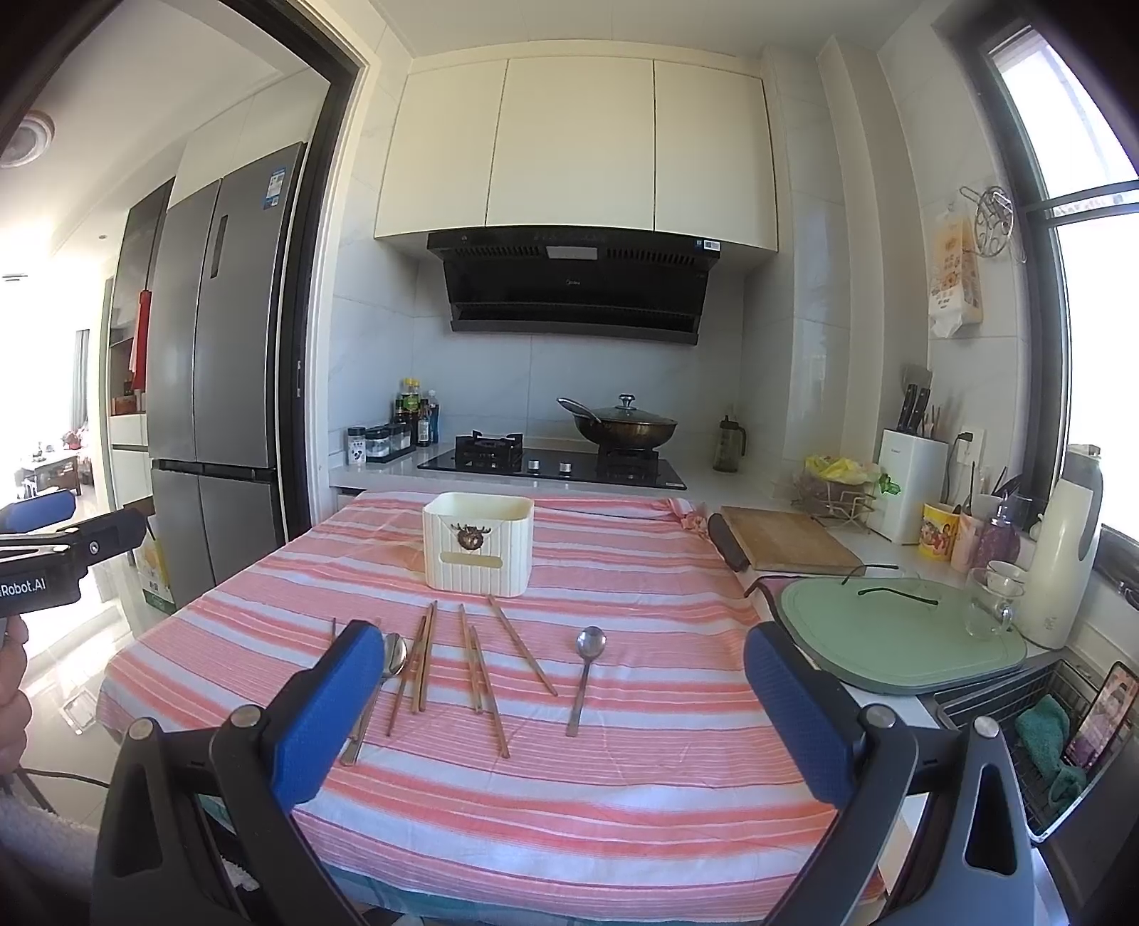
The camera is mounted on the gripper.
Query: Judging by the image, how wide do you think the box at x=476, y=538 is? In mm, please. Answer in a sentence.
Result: The box at x=476, y=538 has a width of 165 mm.
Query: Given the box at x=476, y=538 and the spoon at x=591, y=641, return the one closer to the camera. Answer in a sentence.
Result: Weighing the box at x=476, y=538 against the spoon at x=591, y=641 for camera distance, the nearer is the spoon.
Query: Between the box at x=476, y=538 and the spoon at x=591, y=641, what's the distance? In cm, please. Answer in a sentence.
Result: distance from the box at x=476, y=538 to the spoon at x=591, y=641 is roughly 22.6 cm
